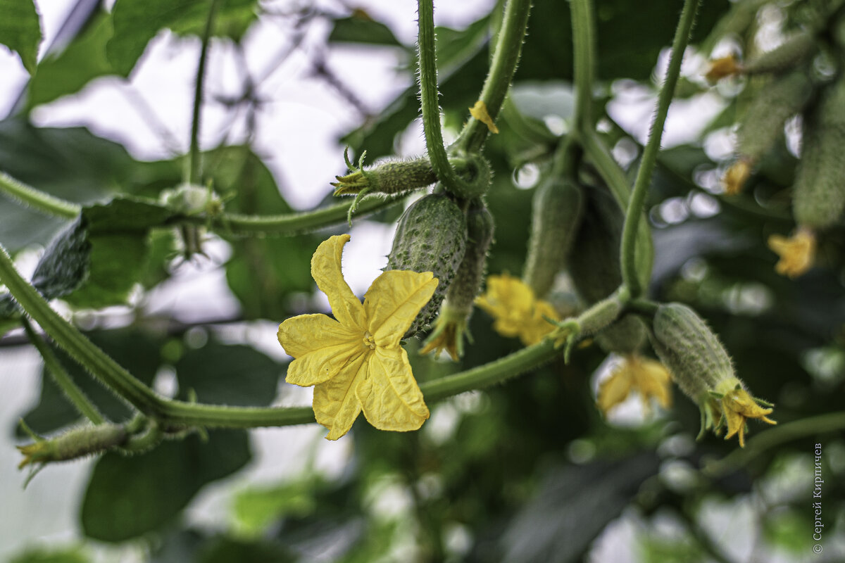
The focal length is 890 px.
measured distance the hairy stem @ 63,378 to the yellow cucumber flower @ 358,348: 9.3cm
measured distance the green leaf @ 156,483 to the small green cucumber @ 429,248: 20.9cm
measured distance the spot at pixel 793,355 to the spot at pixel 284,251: 25.3cm
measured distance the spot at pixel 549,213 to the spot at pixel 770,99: 9.2cm
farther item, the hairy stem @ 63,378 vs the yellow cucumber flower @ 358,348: the hairy stem
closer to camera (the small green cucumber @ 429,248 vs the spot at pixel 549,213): the small green cucumber @ 429,248
